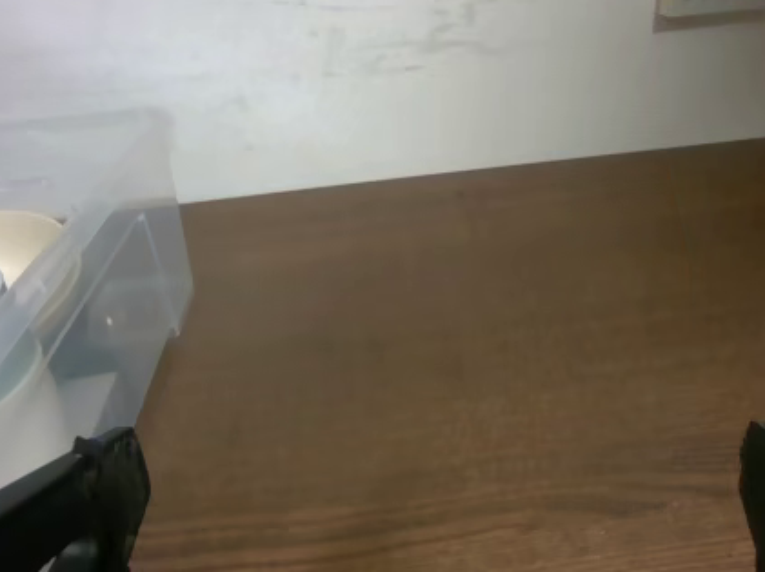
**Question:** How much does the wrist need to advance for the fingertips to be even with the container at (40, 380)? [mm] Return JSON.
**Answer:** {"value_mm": 108}

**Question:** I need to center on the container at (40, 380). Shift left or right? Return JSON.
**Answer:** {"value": "left"}

